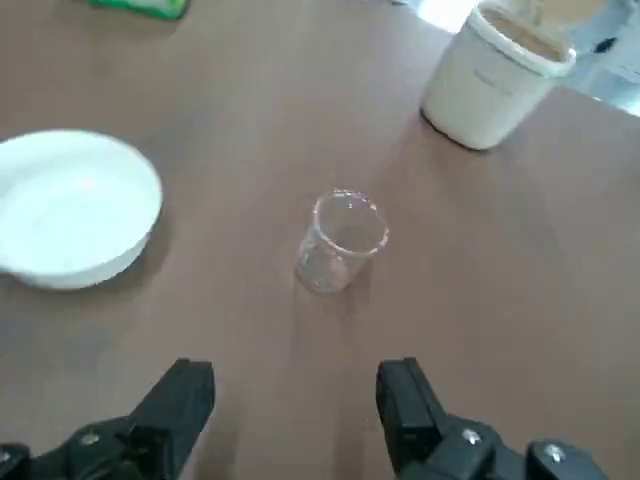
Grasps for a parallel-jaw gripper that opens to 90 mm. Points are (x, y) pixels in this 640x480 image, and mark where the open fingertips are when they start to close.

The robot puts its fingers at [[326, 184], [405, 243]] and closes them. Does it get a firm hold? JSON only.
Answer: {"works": false, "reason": "slips"}

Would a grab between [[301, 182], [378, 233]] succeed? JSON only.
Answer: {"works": false, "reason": "slips"}

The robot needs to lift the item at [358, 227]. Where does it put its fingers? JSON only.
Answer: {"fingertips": [[299, 212], [386, 266]]}

